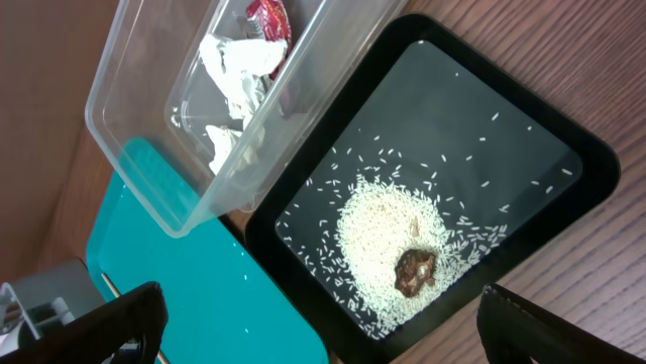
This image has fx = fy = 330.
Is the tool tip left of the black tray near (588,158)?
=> Yep.
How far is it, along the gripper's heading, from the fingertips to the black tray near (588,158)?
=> 145mm.
